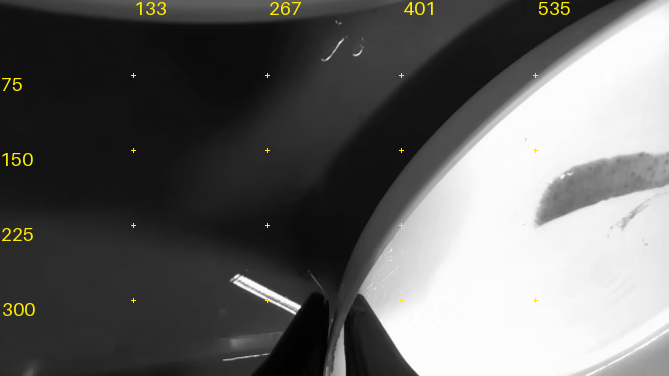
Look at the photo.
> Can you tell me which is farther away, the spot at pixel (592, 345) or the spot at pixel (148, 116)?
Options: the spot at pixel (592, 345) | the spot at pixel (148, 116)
the spot at pixel (592, 345)
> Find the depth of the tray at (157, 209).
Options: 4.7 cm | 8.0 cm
8.0 cm
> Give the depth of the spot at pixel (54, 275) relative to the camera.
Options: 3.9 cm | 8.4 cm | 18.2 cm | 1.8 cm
8.4 cm
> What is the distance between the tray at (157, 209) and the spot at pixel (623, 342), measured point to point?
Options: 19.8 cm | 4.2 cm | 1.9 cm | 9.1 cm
19.8 cm
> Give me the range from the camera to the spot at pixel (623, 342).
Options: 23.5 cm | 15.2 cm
15.2 cm
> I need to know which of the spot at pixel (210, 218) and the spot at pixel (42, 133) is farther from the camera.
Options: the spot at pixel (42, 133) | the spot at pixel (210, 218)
the spot at pixel (210, 218)
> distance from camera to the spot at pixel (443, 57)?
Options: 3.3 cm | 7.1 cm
7.1 cm
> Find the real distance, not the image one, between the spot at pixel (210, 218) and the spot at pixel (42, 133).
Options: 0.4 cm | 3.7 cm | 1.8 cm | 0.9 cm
3.7 cm
